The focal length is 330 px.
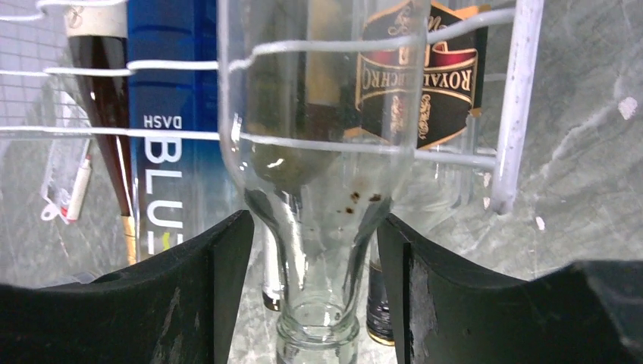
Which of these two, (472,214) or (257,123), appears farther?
(472,214)

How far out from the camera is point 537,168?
19.4 centimetres

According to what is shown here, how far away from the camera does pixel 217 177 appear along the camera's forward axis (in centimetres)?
25.9

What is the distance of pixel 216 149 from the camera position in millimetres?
253

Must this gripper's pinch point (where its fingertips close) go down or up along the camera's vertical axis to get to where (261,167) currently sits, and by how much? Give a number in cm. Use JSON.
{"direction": "up", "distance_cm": 2.3}

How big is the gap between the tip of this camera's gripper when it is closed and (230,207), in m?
0.156

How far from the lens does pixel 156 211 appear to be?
249 millimetres

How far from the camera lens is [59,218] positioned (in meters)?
0.484

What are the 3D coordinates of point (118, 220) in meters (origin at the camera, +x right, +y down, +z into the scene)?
(-0.262, 0.050, 0.410)

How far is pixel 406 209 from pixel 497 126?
79 mm

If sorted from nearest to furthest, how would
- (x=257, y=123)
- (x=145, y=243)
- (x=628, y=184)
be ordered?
(x=257, y=123) < (x=628, y=184) < (x=145, y=243)

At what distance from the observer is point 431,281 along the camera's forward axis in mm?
74

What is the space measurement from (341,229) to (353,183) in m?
0.016

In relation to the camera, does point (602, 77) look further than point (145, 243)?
No

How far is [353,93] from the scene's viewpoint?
109mm

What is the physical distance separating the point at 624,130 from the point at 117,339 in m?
0.234

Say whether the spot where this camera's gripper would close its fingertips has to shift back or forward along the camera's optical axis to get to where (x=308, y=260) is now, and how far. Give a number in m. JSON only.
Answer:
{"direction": "back", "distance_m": 0.033}

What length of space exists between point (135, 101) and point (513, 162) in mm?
256

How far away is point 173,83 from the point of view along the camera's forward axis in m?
0.233

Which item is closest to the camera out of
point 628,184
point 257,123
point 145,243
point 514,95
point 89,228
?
point 514,95

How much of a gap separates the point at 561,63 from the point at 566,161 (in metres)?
0.056

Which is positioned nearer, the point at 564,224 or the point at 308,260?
the point at 308,260

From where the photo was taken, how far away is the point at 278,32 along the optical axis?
0.104 meters

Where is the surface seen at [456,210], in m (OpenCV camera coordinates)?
(0.086, 0.020, 0.219)

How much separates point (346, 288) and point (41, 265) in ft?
2.091

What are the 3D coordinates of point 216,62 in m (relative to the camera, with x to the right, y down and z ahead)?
(-0.081, -0.086, 0.238)

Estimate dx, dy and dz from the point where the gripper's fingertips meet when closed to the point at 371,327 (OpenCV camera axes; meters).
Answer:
(0.032, 0.068, 0.045)
